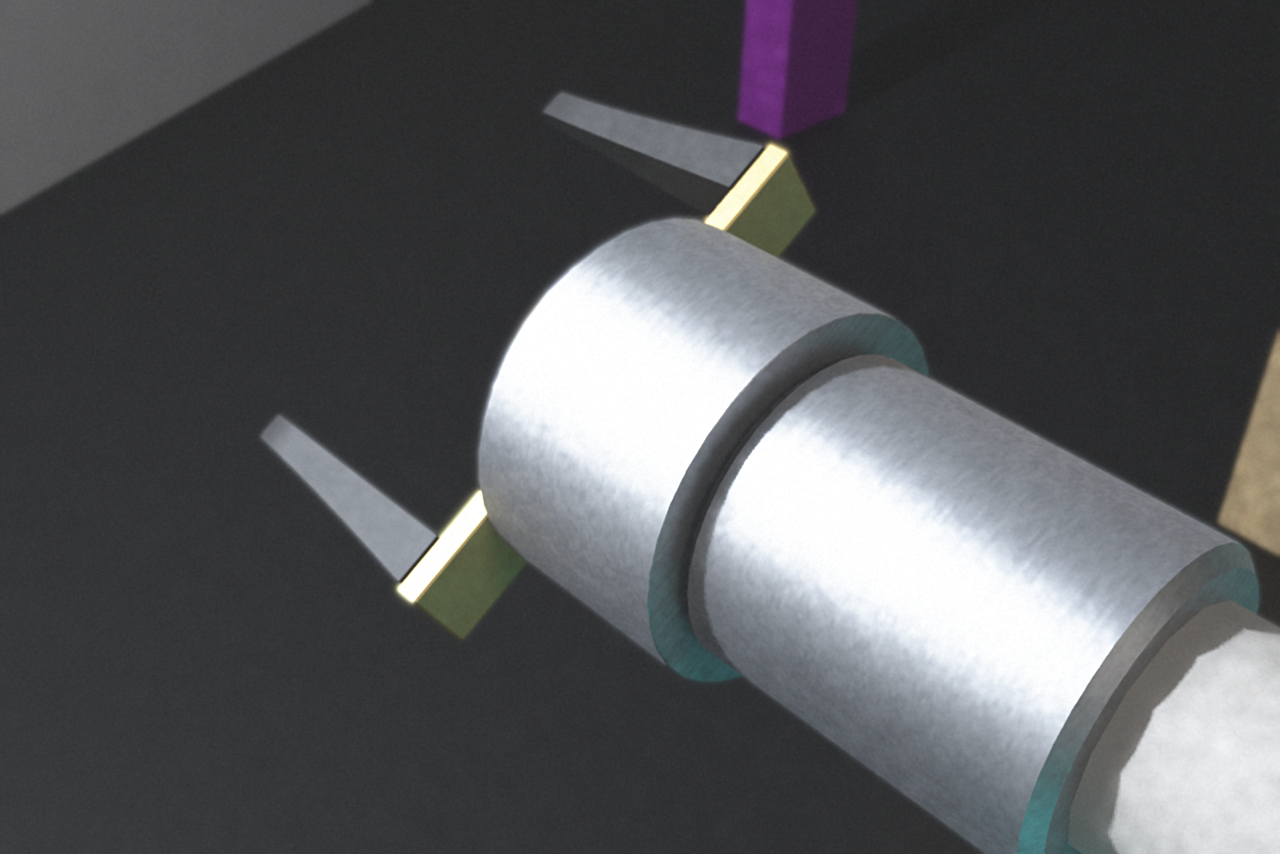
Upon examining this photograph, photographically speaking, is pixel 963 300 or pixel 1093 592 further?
pixel 963 300

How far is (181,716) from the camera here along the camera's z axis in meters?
1.413

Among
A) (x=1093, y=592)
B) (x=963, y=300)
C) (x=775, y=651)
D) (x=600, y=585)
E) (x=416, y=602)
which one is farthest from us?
(x=963, y=300)

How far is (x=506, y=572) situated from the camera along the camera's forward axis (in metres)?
0.337

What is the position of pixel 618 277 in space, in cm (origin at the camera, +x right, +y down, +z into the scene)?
(-0.4, -2.9, 30.4)

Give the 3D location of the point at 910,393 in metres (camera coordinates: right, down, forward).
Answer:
(0.049, -0.006, 0.284)

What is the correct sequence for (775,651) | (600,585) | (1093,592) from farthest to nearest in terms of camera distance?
(600,585) → (775,651) → (1093,592)

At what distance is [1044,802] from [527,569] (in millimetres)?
1355

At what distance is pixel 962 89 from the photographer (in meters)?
2.558

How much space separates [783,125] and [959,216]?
0.324m

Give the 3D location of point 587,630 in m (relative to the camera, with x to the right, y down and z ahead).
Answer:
(-0.050, 0.195, 1.517)

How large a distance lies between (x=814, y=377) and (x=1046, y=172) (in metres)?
2.149

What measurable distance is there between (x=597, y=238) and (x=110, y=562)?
0.824 meters

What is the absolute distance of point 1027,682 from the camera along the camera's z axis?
24.3cm

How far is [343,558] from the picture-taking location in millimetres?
1591

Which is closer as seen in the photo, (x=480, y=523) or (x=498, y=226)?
(x=480, y=523)

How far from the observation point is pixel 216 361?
1866mm

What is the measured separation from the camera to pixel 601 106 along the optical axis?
1.242 feet

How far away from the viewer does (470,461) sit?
5.661 ft

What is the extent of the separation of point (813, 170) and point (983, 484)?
6.865 feet

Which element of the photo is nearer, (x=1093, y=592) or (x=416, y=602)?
(x=1093, y=592)

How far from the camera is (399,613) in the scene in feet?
5.015

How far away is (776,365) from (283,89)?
7.648ft
